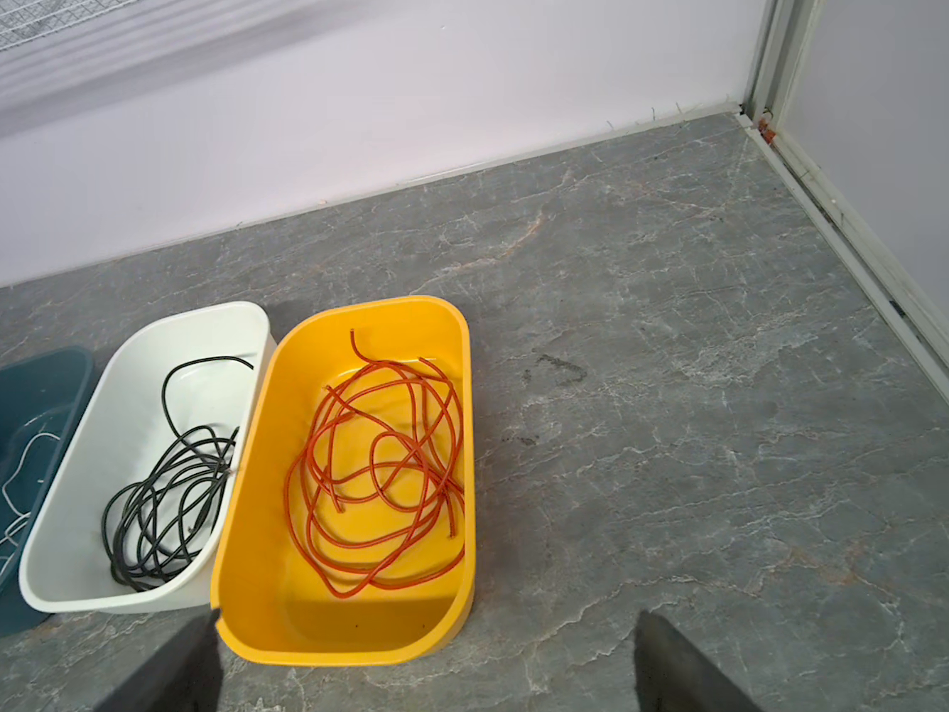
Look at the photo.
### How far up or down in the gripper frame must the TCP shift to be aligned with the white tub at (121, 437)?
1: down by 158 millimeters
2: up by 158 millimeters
1

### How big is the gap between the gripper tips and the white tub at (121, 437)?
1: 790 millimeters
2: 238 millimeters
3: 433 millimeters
3

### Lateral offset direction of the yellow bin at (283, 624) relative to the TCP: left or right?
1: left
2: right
1

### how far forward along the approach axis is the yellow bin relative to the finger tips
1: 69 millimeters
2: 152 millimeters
2

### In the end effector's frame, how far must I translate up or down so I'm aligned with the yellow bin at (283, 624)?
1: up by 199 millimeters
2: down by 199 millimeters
2

